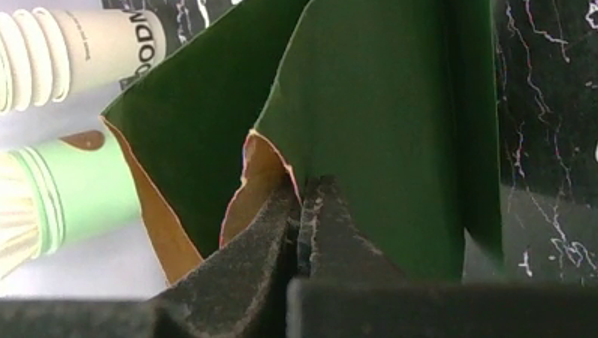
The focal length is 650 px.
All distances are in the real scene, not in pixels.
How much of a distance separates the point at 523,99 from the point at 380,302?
0.370 m

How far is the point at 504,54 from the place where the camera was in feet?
1.245

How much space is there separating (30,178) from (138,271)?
0.251 meters

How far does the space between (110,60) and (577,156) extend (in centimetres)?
44.0

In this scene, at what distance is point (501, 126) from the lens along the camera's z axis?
1.296 ft

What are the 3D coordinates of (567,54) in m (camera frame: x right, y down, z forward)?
(0.149, -0.063, 0.349)

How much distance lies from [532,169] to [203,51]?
266mm

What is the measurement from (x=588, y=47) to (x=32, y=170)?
0.495 m

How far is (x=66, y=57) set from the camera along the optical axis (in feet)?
1.942

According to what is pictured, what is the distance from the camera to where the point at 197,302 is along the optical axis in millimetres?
79

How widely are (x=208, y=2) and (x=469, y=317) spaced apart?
0.588 meters

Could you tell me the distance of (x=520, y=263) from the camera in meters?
0.413

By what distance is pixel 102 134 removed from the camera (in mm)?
682

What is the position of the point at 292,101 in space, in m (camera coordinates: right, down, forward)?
(-0.001, -0.016, 0.153)

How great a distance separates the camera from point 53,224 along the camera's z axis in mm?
626

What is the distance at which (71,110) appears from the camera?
2.530 feet

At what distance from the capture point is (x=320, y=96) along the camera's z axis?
0.559ft

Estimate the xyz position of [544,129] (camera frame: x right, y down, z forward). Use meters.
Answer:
(0.144, -0.023, 0.373)
